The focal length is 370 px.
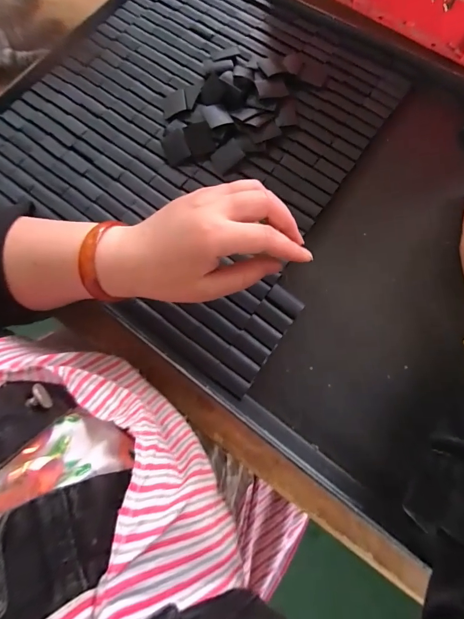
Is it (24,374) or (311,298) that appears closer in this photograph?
(24,374)

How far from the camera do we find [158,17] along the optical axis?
1.298ft

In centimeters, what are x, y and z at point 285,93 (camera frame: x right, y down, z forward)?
(5.7, -22.1, 33.7)

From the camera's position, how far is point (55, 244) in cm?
29.3

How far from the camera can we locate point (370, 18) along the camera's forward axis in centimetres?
34.4

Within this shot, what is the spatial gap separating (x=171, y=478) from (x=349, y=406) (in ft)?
0.55

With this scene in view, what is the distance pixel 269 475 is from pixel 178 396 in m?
0.10

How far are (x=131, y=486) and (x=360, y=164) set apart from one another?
1.021 ft

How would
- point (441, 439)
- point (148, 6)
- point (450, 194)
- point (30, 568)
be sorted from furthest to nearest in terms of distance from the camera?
point (148, 6) → point (450, 194) → point (441, 439) → point (30, 568)

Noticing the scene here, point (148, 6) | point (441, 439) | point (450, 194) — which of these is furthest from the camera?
point (148, 6)

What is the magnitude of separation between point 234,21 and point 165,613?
19.91 inches

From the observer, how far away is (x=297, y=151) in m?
0.34

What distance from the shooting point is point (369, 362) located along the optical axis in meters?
0.35

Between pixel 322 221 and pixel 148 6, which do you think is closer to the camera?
pixel 322 221

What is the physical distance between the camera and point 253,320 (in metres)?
0.33

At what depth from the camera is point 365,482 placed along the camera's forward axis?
0.32 meters

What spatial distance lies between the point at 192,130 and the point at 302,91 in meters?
0.12

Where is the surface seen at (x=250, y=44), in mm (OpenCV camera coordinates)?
(22, -304, 370)

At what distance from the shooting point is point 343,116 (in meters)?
0.34

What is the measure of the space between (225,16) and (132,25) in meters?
0.11

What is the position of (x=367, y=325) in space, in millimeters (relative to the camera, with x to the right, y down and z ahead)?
(131, 11, 347)

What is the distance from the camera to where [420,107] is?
33.1cm

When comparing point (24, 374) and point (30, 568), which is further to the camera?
point (24, 374)
